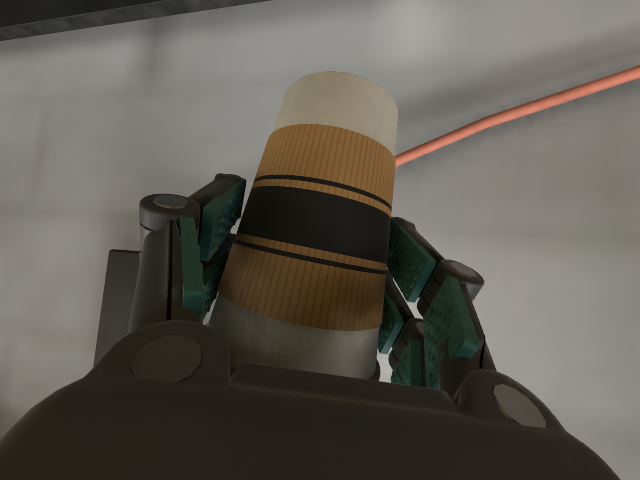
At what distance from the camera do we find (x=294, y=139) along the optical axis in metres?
0.094

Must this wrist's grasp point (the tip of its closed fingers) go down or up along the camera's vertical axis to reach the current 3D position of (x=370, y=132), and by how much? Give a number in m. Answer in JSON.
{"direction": "up", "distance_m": 0.046}

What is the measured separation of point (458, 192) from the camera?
0.304m

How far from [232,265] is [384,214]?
61 millimetres

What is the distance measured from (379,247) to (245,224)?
0.168ft

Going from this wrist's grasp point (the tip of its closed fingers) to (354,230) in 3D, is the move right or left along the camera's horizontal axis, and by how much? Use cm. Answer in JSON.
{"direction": "right", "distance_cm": 1.7}

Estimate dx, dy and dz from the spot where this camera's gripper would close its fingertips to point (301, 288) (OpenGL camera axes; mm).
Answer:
(0, -9, 46)

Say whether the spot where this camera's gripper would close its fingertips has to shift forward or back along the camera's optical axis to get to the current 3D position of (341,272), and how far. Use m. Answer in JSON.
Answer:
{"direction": "back", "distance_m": 0.043}

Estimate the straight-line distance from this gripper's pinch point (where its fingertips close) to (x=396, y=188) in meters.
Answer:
0.226

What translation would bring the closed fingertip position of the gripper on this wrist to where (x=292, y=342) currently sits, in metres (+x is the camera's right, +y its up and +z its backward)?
(-0.003, -0.025, 0.048)

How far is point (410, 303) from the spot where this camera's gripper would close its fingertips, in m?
0.218

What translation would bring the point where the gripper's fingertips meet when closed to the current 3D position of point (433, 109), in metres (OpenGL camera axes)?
(0.144, 0.166, -0.190)

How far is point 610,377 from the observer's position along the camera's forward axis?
259 millimetres

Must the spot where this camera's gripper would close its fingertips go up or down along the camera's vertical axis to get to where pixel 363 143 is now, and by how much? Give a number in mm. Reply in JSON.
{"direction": "up", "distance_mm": 41}

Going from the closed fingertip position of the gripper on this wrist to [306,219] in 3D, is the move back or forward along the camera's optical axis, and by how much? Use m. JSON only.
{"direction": "back", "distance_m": 0.043}

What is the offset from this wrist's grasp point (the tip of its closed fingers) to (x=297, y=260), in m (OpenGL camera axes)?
(-0.002, 0.000, 0.045)

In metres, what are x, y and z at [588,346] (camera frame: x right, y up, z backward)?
(0.272, -0.108, -0.265)

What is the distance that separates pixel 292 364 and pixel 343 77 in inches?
3.93

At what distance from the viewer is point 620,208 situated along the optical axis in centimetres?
27.0

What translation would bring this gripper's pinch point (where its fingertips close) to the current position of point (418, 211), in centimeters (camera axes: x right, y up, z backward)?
(12.3, 4.1, -18.3)
